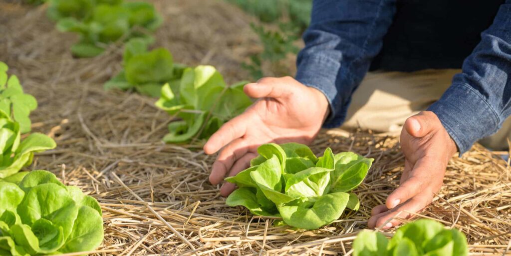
> Find the depth of the butterhead lettuce seen at <300, 184>. Give it in metres. Leave out the unit.
0.961
> How far away does the point at <509, 204> sit from the point where this was shot (metres)? Leave out the unit.
1.008
> The point at <245, 145> is further than the point at <396, 200> by how much (metres)? Leave out the unit.
0.166
> how far is it the point at <509, 204> to the butterhead lettuce seen at <300, 184>
Give it in metres. Leave out the unit.
0.311
> Camera-to-point at <398, 99> range (metres)? Leave out the unit.
1.312
> How far is the point at <398, 99> located from the point at <245, 145> (metres)? Leave out the unit.
0.369
